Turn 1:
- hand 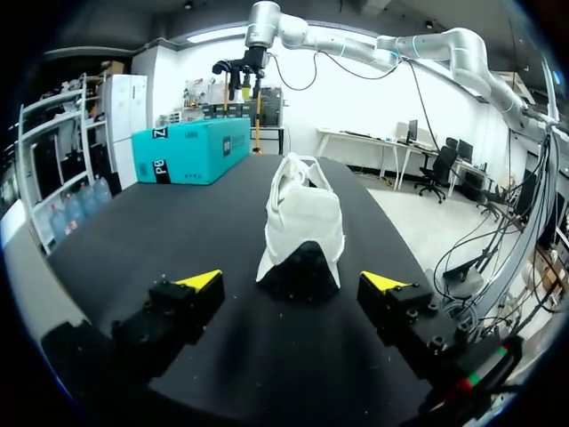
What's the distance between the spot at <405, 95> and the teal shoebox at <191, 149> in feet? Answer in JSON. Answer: {"estimate_ft": 12.0}
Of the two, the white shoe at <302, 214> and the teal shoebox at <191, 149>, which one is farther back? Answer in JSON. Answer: {"estimate": "teal shoebox"}
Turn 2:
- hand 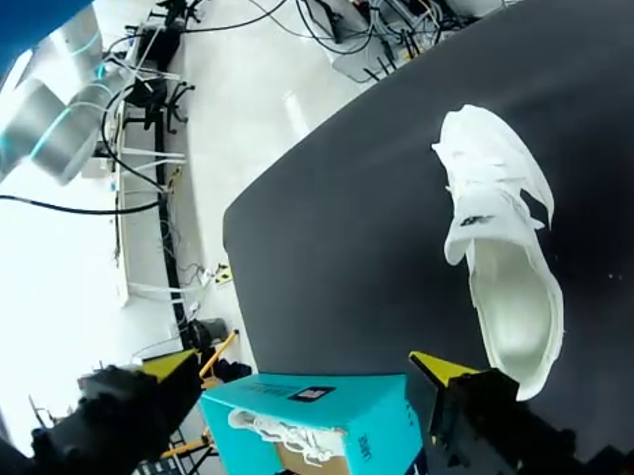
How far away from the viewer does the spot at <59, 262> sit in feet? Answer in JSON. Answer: {"estimate_ft": 6.4}
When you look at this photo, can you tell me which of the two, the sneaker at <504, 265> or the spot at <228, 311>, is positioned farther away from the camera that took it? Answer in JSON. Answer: {"estimate": "spot at <228, 311>"}
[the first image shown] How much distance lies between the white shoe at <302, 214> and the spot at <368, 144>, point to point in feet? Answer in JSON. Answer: {"estimate_ft": 11.4}
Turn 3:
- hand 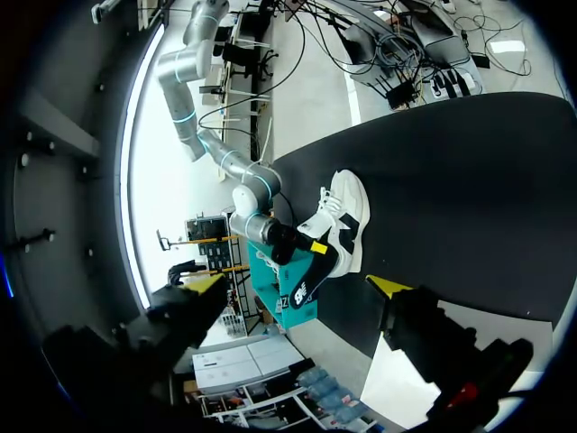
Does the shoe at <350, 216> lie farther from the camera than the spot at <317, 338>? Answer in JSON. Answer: {"estimate": false}
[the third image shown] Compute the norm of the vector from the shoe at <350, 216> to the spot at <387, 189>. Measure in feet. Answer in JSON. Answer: {"estimate_ft": 0.4}
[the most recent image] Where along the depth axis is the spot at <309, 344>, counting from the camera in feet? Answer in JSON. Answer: {"estimate_ft": 7.7}
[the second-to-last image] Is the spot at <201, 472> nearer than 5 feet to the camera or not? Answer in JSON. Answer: {"estimate": false}
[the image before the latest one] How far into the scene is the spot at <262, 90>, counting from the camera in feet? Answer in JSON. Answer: {"estimate_ft": 5.9}
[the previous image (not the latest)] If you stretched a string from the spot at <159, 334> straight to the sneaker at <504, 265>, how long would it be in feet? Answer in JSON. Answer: {"estimate_ft": 10.1}
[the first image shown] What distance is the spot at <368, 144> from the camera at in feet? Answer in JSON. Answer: {"estimate_ft": 10.1}
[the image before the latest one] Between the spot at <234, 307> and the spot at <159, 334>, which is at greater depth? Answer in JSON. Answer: {"estimate": "spot at <159, 334>"}
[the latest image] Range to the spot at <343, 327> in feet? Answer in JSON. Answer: {"estimate_ft": 1.9}
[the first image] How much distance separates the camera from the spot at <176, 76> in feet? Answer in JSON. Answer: {"estimate_ft": 8.1}
